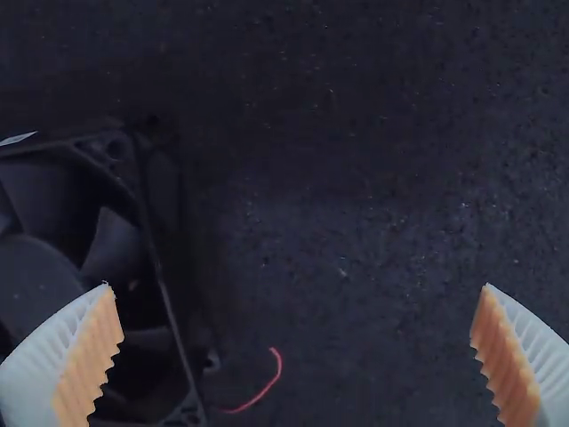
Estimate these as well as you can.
What's the camera depth reading for the surface at (483, 95), in m? A rough figure will do. Return JSON.
Answer: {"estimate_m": 0.13}
Distance of the surface at (241, 396) from the lens, in m? A rough figure will do. Return JSON.
Answer: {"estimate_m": 0.17}
I'm trying to figure out if the surface at (90, 245) or the surface at (473, 399) is closer to the camera. Which? Return JSON.
Answer: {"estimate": "surface at (90, 245)"}
Which is nearer in depth, the surface at (437, 59) or the surface at (407, 374)? Return JSON.
Answer: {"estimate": "surface at (437, 59)"}
From the camera, how far is the surface at (466, 248), in m? A rough figure will do. Return JSON.
Answer: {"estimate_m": 0.15}
What is the distance between the surface at (241, 396) and the surface at (407, 374), measured point to point, in m? A rough figure will do. Return JSON.
Answer: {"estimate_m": 0.06}
